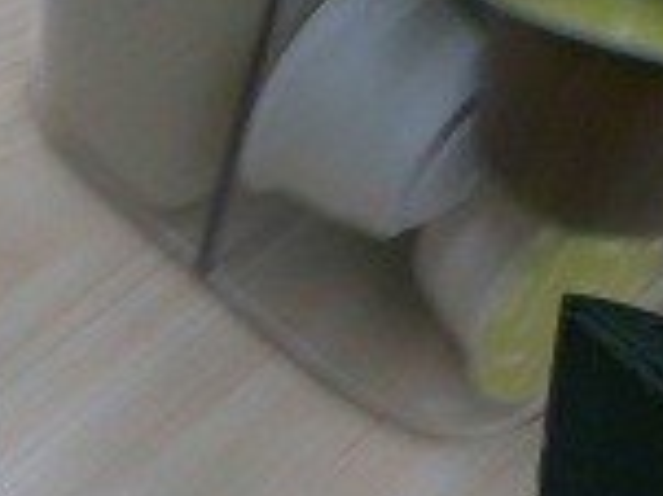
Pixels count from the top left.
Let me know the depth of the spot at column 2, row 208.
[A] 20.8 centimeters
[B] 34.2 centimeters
A
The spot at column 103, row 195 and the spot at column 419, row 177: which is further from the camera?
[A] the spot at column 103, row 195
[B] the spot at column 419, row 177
A
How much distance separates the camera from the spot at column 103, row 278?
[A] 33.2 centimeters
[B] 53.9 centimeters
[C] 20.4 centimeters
C
